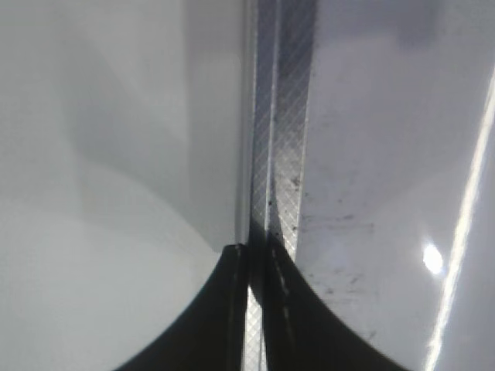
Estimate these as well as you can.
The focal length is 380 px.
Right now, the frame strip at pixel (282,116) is 0.05m from the gripper tips.
